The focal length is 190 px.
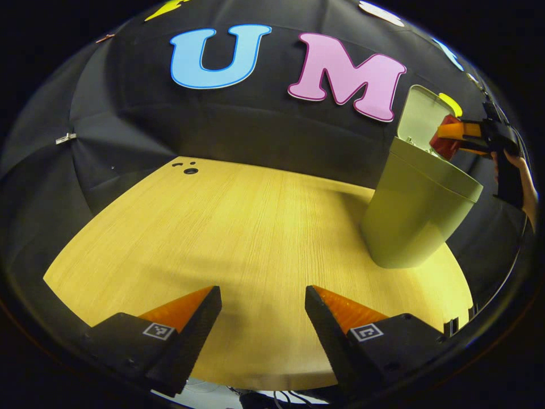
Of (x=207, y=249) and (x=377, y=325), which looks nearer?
(x=377, y=325)

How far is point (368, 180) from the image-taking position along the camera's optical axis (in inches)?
24.29

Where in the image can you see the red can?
(444, 143)

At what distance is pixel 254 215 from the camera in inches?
17.93

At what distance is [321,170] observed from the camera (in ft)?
2.128

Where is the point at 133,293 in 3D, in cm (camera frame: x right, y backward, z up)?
(-23.6, -20.5, -17.1)

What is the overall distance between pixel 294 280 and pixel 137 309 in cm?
28.9

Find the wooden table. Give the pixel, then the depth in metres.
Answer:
(239, 227), 0.407 metres

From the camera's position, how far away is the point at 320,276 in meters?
0.320

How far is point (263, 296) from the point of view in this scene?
0.268 metres

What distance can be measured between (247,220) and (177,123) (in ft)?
1.582

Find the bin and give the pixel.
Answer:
(421, 213)

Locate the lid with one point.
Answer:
(423,113)

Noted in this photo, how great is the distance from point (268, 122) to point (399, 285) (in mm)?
638

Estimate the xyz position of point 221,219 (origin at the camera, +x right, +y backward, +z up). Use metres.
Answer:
(-0.121, -0.421, -0.041)

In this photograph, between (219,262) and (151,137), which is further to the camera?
(151,137)

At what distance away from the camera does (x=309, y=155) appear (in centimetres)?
60.9

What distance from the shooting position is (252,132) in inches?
22.22

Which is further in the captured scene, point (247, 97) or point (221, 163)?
point (221, 163)

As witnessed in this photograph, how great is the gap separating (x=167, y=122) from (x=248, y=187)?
1.380 feet

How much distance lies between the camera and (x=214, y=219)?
416 mm
